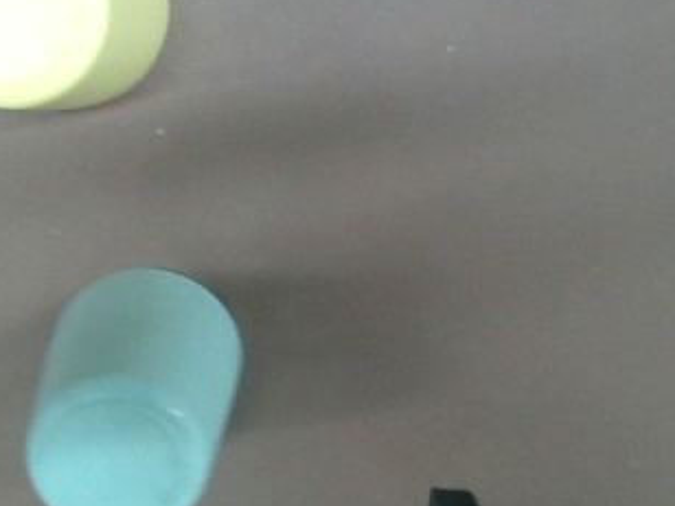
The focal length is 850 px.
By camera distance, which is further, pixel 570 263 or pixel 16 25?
pixel 570 263

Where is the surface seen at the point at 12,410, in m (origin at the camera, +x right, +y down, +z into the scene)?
(-0.133, 0.065, 0.339)

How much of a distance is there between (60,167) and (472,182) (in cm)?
15.8

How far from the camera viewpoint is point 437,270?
1.120 ft

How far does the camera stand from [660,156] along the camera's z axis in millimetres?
338

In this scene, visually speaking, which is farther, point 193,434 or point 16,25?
point 193,434

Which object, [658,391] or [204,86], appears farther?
[658,391]

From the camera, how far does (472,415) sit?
0.361 metres

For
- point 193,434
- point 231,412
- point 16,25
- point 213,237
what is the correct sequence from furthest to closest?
point 231,412 > point 213,237 > point 193,434 > point 16,25

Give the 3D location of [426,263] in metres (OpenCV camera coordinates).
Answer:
(0.034, 0.004, 0.340)

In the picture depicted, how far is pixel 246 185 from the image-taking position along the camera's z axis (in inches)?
12.73

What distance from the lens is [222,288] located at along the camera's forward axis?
335mm

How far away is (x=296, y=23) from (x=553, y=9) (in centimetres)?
9.5

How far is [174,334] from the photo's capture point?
0.961 ft

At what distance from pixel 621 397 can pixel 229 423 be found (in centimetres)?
16.1

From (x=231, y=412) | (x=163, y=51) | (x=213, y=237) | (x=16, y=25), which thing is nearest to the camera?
(x=16, y=25)

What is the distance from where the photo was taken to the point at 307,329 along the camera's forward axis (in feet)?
1.125

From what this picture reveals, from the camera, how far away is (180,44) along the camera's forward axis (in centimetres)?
30.6

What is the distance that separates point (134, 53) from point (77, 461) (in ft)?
0.429

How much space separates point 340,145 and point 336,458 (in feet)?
0.432

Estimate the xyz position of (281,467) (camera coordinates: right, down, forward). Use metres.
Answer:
(-0.024, 0.089, 0.359)

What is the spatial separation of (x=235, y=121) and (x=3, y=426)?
6.24 inches

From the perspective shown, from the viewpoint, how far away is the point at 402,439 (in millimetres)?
361
